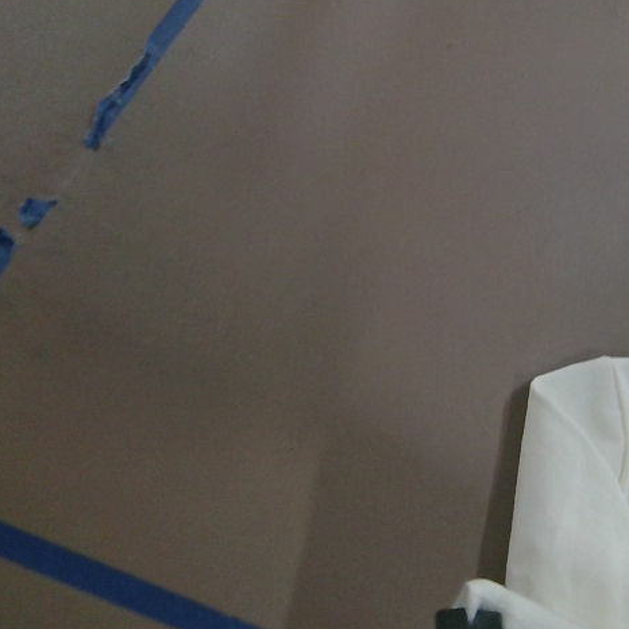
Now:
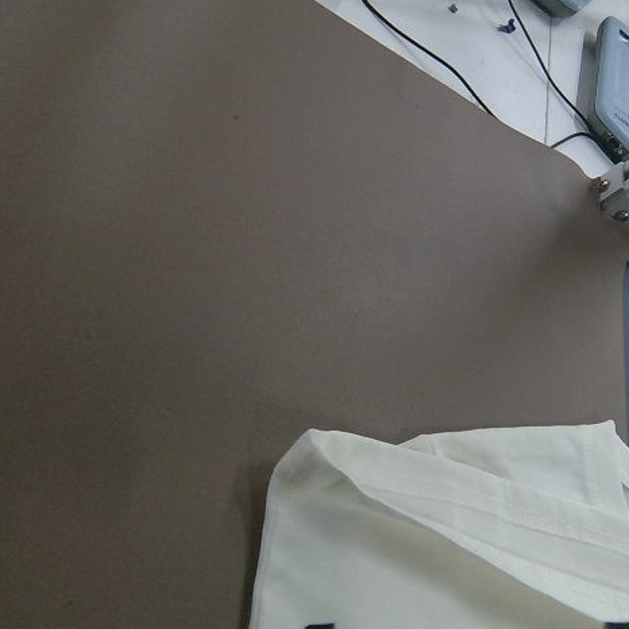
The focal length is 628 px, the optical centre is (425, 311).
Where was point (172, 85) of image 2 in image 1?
[389, 18]
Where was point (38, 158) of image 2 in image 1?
[277, 89]
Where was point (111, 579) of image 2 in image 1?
[318, 440]
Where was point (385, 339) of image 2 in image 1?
[575, 262]
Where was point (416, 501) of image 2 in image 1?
[592, 420]
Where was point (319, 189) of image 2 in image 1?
[520, 113]
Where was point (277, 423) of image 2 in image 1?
[463, 330]
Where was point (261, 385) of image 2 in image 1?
[451, 295]
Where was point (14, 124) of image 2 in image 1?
[260, 60]
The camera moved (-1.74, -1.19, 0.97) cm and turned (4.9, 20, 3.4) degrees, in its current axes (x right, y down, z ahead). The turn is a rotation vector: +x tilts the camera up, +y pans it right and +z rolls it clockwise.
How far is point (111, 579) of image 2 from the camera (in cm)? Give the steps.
Same point in image 1: (318, 440)
Lens distortion: small
Without the rotation = (318, 440) rotated by (-4.9, -20, -3.4) degrees = (73, 534)
Disparity in y = 534 - 579 = -45 px
Pixels from centre = 534 - 311 = 223 px
Depth = (focal length * move down - pixels from centre * move ahead) / disparity = (628 * (-1.19) - 223 * 0.97) / (-45) = (-747.32 - 216.31) / (-45) = -963.63 / (-45) = 21.4 cm
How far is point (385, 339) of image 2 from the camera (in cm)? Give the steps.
Same point in image 1: (575, 262)
Lens distortion: small
Without the rotation = (575, 262) rotated by (-4.9, -20, -3.4) degrees = (351, 315)
Disparity in x = 351 - 385 = -34 px
Pixels from centre = 351 - 425 = -74 px
Depth = (focal length * move right - pixels from centre * move ahead) / disparity = (628 * (-1.74) - (-74) * 0.97) / (-34) = (-1092.72 - (-71.78)) / (-34) = -1020.94 / (-34) = 30.0 cm
